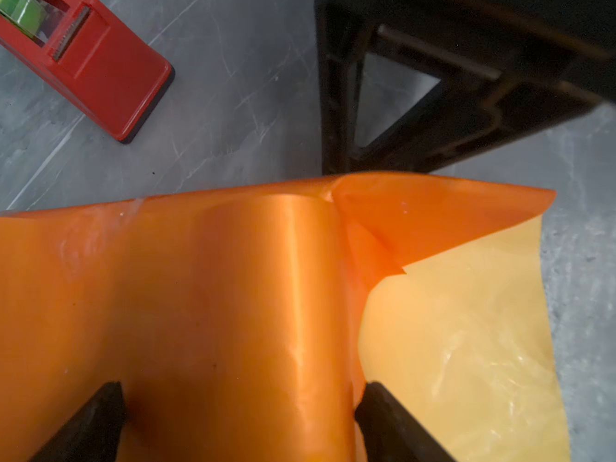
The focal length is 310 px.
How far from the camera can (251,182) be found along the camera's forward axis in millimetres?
177

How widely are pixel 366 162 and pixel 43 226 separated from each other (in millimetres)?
131

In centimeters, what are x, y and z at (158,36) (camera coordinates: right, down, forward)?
(-11.3, -13.8, 21.2)

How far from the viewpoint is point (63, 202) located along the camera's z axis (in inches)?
7.78

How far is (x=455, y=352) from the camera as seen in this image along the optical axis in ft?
0.464

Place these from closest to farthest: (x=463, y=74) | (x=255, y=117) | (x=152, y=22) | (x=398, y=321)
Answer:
1. (x=463, y=74)
2. (x=398, y=321)
3. (x=255, y=117)
4. (x=152, y=22)

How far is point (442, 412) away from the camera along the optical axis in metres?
0.135

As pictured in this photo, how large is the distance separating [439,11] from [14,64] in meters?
0.361

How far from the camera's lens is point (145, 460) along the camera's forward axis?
0.261ft

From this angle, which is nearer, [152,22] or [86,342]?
[86,342]

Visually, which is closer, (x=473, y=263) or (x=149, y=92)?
(x=473, y=263)

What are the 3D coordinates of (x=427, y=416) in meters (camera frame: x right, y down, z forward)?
(0.045, 0.067, 0.134)

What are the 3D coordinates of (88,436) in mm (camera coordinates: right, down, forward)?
(-49, 44, 62)

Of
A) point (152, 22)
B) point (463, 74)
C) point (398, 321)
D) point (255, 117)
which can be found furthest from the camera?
point (152, 22)

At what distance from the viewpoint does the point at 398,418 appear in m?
0.084

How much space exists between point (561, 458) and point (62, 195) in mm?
297

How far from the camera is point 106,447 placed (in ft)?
0.198

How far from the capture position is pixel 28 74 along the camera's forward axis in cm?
23.3

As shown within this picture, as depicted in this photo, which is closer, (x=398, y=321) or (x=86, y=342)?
(x=86, y=342)

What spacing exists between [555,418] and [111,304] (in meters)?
0.167

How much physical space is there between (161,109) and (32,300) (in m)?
0.142

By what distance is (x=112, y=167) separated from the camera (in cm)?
19.6

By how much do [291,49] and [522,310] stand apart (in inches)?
6.75
